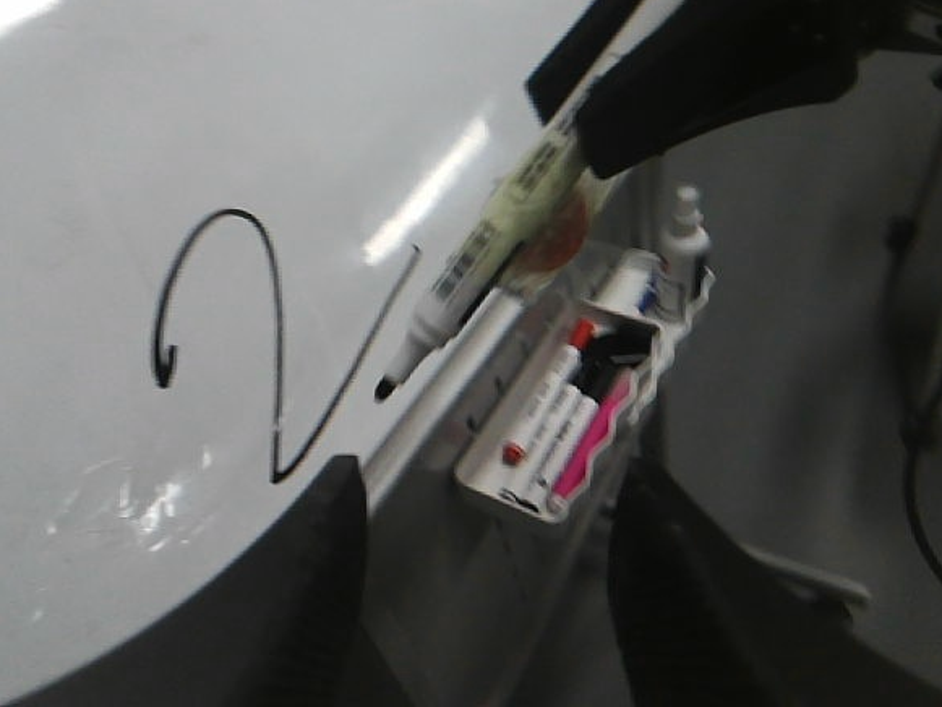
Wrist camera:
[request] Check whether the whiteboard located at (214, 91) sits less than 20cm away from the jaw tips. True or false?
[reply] false
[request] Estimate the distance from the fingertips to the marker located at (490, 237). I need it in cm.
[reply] The gap is 9.3cm.
